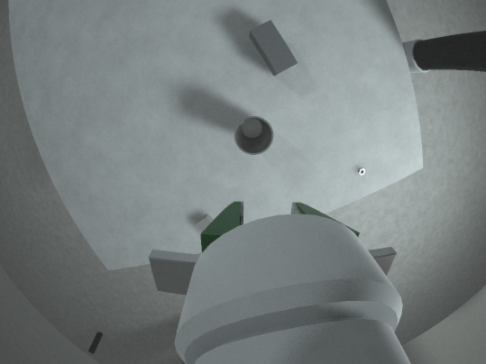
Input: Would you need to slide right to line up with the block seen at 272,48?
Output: Yes.
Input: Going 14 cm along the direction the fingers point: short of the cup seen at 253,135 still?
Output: Yes.
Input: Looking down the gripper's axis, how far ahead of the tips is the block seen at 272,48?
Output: 29.5 cm.
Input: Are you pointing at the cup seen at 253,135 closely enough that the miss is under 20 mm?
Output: Yes.
